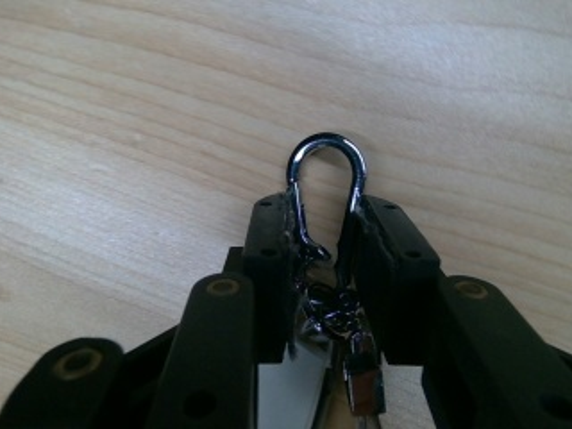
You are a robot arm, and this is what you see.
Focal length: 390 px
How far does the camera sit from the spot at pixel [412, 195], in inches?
4.2 inches
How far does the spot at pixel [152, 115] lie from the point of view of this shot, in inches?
4.2 inches
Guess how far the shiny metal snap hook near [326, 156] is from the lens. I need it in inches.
4.2 inches
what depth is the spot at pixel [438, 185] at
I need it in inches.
4.2 inches
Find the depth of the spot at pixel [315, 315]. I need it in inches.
3.5 inches
